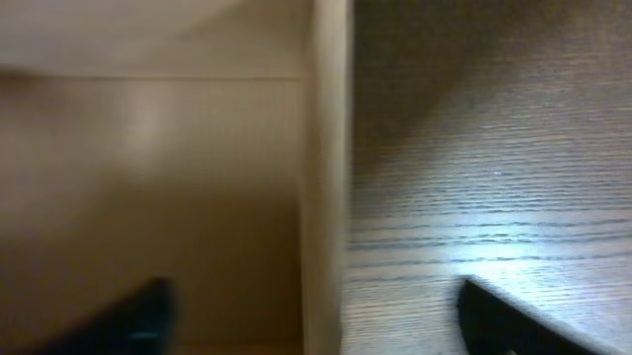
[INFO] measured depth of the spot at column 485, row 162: 16 cm.
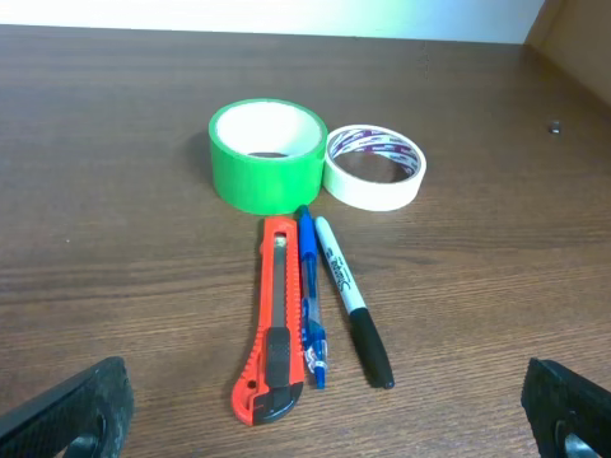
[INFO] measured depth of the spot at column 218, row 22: 55 cm.
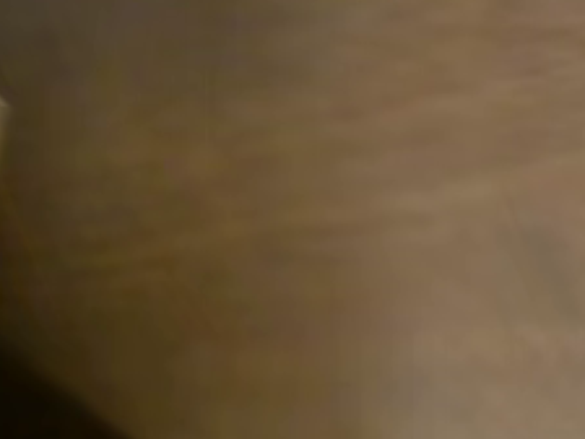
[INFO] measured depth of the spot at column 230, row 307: 26 cm.
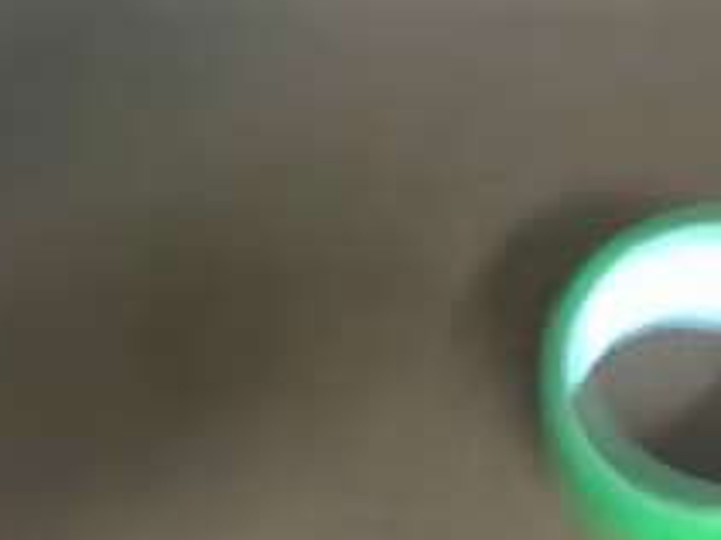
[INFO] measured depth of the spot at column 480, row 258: 36 cm.
